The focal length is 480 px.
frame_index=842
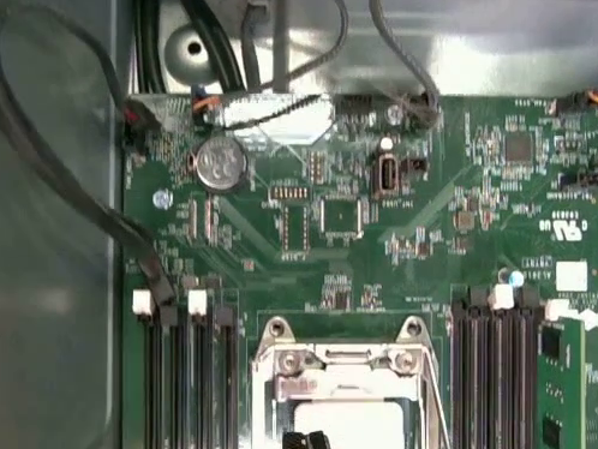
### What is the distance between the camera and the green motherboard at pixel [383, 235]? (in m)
0.195 m

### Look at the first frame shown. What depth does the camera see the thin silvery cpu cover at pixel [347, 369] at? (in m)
0.184 m

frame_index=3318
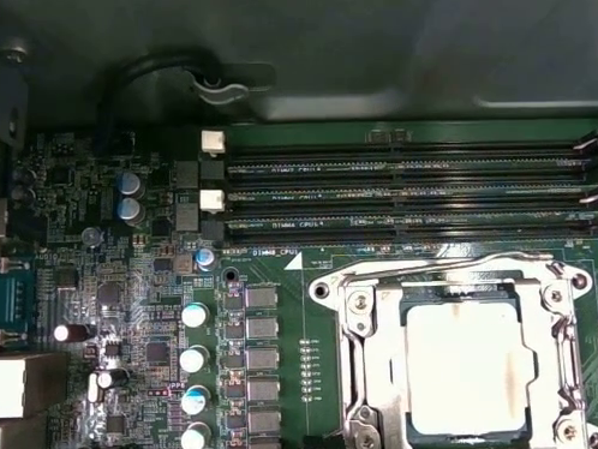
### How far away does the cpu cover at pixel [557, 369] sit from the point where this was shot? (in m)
0.162 m

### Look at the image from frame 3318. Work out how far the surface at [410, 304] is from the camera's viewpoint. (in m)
0.164 m

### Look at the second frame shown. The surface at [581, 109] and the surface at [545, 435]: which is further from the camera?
the surface at [581, 109]

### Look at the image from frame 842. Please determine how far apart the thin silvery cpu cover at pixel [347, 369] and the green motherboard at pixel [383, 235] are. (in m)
0.055 m

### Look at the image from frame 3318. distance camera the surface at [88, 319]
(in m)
0.163 m

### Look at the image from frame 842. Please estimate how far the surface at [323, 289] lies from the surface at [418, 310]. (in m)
0.040 m

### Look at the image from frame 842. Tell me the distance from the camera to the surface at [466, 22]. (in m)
0.218 m

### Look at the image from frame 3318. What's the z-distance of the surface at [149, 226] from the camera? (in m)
0.170 m

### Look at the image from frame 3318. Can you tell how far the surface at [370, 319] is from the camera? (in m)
0.163 m

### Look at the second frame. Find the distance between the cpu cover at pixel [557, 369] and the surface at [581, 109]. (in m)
0.096 m

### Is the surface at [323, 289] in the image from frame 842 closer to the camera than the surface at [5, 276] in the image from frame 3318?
no

